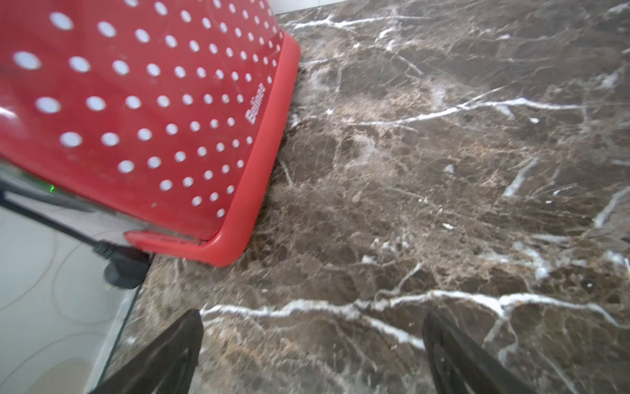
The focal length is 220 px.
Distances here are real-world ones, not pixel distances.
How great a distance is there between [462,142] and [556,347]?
0.150m

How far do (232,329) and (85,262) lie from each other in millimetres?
192

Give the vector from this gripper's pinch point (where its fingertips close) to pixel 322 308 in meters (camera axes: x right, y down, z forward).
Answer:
(0.008, 0.035, 0.084)

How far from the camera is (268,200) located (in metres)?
0.233

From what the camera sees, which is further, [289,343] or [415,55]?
[415,55]

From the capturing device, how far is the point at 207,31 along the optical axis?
16.6cm

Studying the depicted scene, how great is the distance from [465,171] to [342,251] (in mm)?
126

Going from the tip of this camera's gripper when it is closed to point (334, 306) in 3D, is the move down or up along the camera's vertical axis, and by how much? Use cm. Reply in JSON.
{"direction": "down", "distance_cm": 3.2}

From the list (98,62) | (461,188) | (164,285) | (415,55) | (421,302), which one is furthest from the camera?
(415,55)

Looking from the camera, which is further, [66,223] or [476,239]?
[66,223]

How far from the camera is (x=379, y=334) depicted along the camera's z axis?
0.533 ft

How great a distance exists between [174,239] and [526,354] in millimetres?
279

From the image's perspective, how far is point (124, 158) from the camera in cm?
12.4

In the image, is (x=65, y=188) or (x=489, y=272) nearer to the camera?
(x=65, y=188)

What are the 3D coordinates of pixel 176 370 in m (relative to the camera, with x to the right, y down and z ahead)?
(-0.049, 0.059, 0.080)

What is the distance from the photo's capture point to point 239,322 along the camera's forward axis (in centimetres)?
19.3

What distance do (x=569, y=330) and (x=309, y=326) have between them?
169mm

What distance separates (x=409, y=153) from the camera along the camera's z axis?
0.695ft

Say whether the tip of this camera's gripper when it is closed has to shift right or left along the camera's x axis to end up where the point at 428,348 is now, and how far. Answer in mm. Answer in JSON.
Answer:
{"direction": "right", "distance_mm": 48}

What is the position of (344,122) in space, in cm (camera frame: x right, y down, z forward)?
(3.6, -7.8, 24.7)

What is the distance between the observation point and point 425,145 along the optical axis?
21.1 cm

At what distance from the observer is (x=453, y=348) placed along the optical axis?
0.075m

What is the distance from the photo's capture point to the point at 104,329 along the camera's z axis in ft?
0.867

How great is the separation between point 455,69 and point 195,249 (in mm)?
310

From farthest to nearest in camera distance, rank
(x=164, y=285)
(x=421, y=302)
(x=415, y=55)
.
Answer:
(x=415, y=55), (x=164, y=285), (x=421, y=302)

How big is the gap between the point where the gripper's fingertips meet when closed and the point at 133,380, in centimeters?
6.1

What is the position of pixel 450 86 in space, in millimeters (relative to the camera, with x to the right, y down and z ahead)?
(144, -107, 229)
